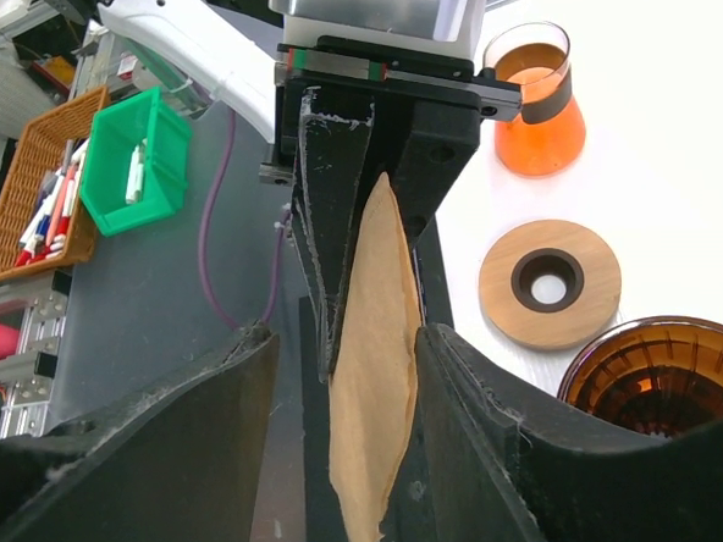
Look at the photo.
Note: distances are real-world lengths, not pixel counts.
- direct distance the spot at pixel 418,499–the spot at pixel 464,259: 0.230 m
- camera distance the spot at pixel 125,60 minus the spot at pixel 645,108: 0.404 m
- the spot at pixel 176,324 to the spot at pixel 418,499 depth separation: 0.187 m
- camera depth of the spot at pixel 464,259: 0.532 m
